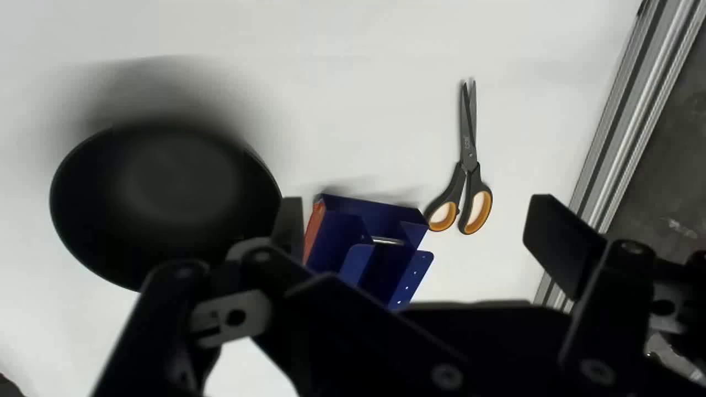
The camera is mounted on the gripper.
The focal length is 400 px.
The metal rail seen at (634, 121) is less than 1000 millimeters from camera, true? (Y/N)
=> Y
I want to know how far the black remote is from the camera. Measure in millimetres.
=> I can't answer that: there isn't a black remote in the photo.
